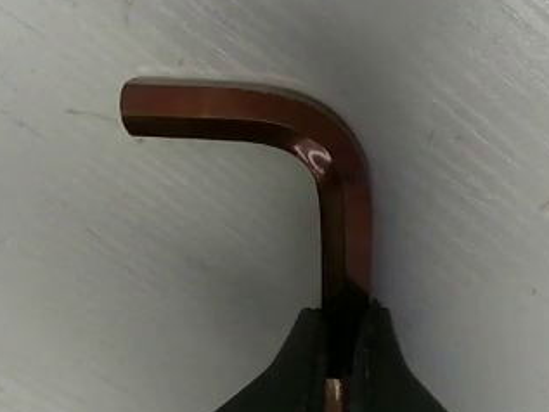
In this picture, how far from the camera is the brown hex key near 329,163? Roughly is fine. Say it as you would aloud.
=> One hundred twenty-nine millimetres
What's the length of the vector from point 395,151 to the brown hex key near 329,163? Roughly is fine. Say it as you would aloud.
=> Thirteen millimetres
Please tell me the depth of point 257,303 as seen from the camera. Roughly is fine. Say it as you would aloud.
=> One hundred forty-seven millimetres
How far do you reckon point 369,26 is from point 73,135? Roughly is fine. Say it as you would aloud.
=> Sixty-two millimetres
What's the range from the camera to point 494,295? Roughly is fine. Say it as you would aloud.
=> One hundred thirty-five millimetres
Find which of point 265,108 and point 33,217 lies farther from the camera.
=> Point 33,217
